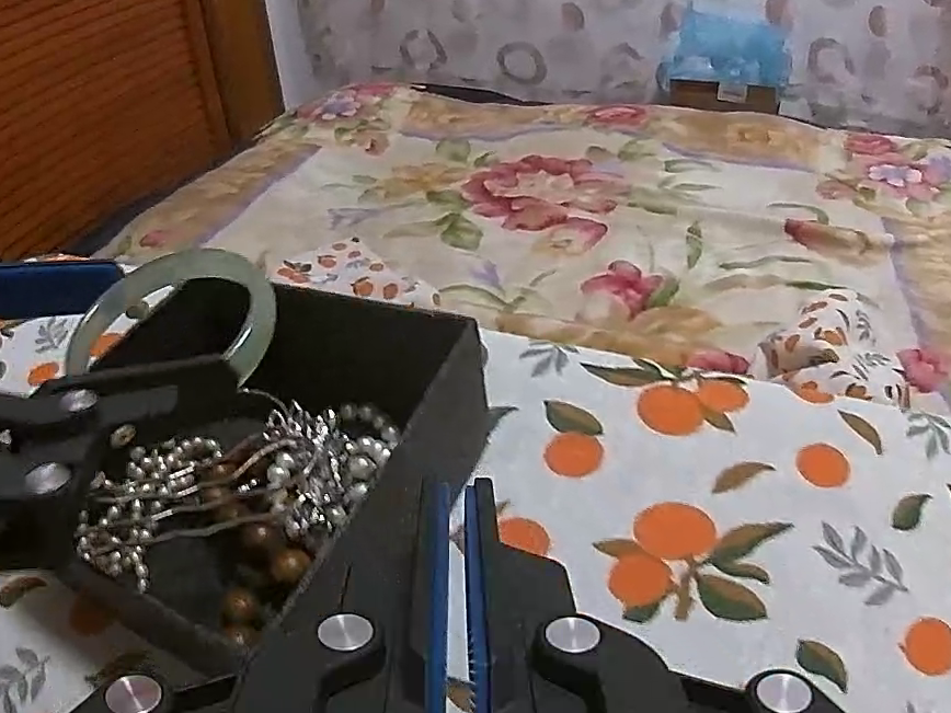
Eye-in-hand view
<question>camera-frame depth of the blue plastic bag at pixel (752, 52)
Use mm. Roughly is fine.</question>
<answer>Approximately 1631 millimetres</answer>
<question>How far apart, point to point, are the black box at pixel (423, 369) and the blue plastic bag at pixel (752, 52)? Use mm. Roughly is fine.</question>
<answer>Approximately 1816 millimetres</answer>
